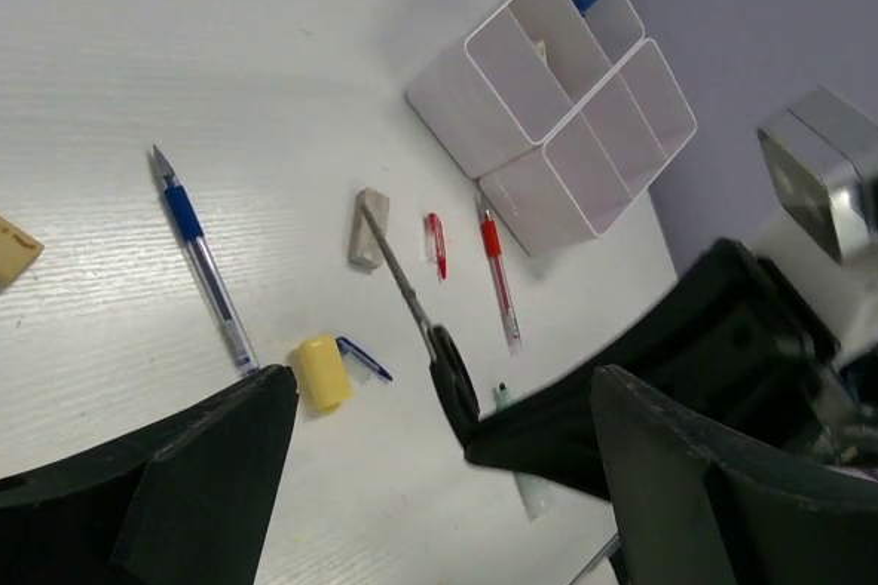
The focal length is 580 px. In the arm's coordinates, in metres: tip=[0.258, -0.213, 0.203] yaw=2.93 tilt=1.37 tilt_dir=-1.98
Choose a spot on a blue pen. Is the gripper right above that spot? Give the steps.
Blue pen: pixel (201, 266)
Spot straight below the gripper: (180, 462)
Gap right in the picture ≈ -0.009 m (as if seen from straight overhead; perspective puts the point's pixel right of the landing spot)
Gap up in the picture ≈ 0.100 m
Picture right, in the arm's axes = (cos(yaw), sin(yaw)) = (cos(2.93), sin(2.93)) = (-0.978, 0.210)
Picture up, in the arm's axes = (-sin(yaw), cos(yaw)) = (-0.210, -0.978)
Move = gap right × picture right + gap up × picture up = -0.009 × (-0.978, 0.210) + 0.100 × (-0.210, -0.978) = (-0.012, -0.100) m
Goal = tip + move = (0.258, -0.213) + (-0.012, -0.100) = (0.246, -0.313) m
Length of the move = √((-0.012)² + (-0.100)²) = 0.101 m
Lined up (within 0.02 m)? 0.101 ≥ 0.02, so no
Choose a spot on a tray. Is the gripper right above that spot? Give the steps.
Tray: pixel (449, 101)
Spot straight below the gripper: (180, 462)
Gap right in the picture ≈ 0.134 m
Gap up in the picture ≈ 0.277 m
Picture right, in the arm's axes = (cos(yaw), sin(yaw)) = (cos(2.93), sin(2.93)) = (-0.978, 0.210)
Picture up, in the arm's axes = (-sin(yaw), cos(yaw)) = (-0.210, -0.978)
Move = gap right × picture right + gap up × picture up = 0.134 × (-0.978, 0.210) + 0.277 × (-0.210, -0.978) = (-0.189, -0.243) m
Goal = tip + move = (0.258, -0.213) + (-0.189, -0.243) = (0.069, -0.456) m
Length of the move = √((-0.189)² + (-0.243)²) = 0.308 m
Lined up (within 0.02 m)? 0.308 ≥ 0.02, so no
